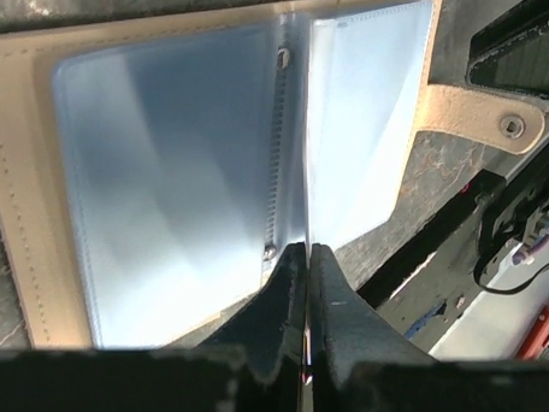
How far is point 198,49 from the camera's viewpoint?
5.19 inches

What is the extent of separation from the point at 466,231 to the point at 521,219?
0.061 meters

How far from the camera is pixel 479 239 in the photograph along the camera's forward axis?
0.353 meters

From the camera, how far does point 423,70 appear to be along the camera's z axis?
7.96 inches

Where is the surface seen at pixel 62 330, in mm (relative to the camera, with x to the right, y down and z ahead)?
(-57, 34, 147)

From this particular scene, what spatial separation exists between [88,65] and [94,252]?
0.166ft

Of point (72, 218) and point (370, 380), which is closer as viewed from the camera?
point (370, 380)

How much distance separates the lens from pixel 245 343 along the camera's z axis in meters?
0.080

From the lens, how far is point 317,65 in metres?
0.159

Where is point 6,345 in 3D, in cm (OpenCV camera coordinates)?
(-6.9, 3.6, 14.0)

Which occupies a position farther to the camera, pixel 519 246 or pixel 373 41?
pixel 519 246

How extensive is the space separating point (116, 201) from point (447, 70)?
6.10 inches

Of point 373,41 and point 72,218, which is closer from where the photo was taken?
point 72,218

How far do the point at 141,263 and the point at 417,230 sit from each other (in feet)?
0.561

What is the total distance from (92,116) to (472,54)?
15.3 centimetres

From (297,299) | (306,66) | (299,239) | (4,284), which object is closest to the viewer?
(297,299)

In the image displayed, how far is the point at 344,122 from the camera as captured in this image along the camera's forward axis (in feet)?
0.597

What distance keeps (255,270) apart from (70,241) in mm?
74

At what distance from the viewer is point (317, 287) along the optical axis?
0.107m

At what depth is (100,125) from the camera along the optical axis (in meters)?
0.125

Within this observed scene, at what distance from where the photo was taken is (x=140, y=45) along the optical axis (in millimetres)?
121

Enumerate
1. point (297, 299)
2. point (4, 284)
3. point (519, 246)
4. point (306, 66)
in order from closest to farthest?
point (297, 299)
point (4, 284)
point (306, 66)
point (519, 246)

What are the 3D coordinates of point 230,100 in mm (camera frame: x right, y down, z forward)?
(-12, -30, 147)
